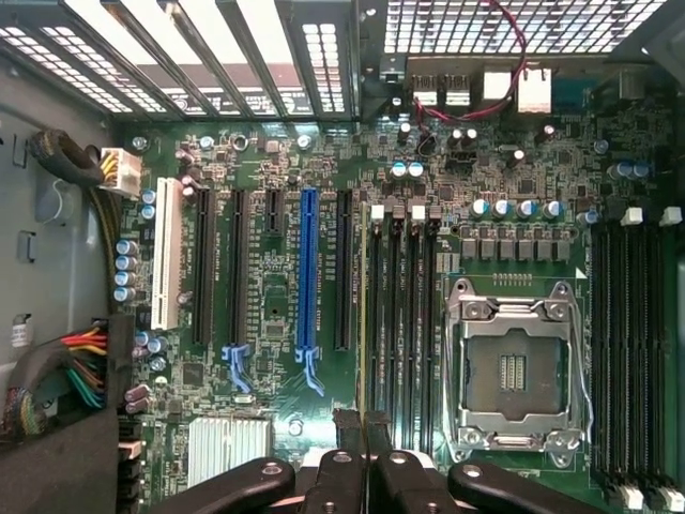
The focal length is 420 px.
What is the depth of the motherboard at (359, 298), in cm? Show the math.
Real size ≈ 27.1 cm
Opposite edges: (117, 298), (594, 298)
Size in pixels = 594 − 117 = 477 px
Depth = focal length × real size / size in pixels = 420 × 27.1 / 477 = 23.9 cm
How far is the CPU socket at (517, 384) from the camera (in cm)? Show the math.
Real size ≈ 8.3 cm
Opposite edges: (515, 449), (520, 297)
Size in pixels = √((520 − 515)² + (449 − 297)²) = 152 px
Depth = focal length × real size / size in pixels = 420 × 8.3 / 152 = 22.9 cm
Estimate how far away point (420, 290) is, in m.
0.238
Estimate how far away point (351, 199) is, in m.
0.237
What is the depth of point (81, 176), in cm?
20.0
